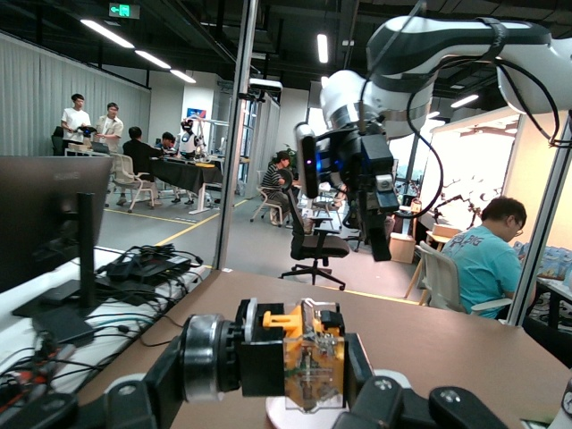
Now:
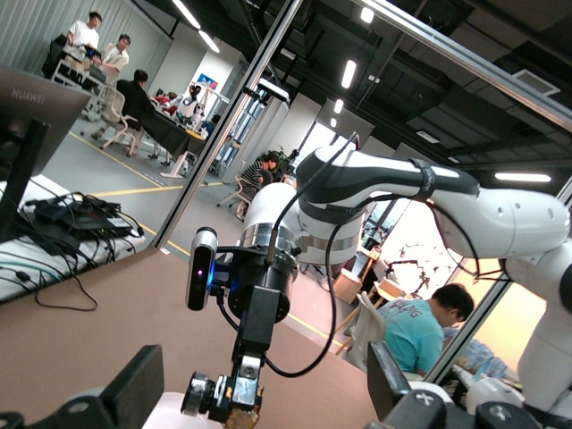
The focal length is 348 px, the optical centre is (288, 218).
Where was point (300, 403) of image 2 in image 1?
[406, 354]
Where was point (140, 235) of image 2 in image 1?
[200, 264]
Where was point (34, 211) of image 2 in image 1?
[106, 275]
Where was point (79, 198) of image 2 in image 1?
[137, 251]
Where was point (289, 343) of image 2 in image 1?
[372, 309]
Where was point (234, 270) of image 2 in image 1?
moved
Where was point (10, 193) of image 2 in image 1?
[84, 264]
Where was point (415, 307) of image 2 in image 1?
[474, 236]
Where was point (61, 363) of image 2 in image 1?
hidden
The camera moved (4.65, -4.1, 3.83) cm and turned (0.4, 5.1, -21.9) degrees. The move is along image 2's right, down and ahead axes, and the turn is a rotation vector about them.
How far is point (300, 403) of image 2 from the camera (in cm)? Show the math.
In image 1: (406, 354)
Lens distortion: small
Corrected for the turn = (406, 354) rotated by (-0.4, -5.1, 21.9) degrees = (315, 382)
Parallax in y = 382 - 403 = -21 px
Pixels from centre = 382 - 218 = 164 px
Depth = (focal length * move down - pixels from centre * move ahead) / parallax = (348 * (-4.1) - 164 * 3.83) / (-21) = (-1426.8 - 628.12) / (-21) = -2054.92 / (-21) = 97.9 cm
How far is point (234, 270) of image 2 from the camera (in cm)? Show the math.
In image 1: it moved, so can't triangulate
Depth by eye ≈ 47.4 cm
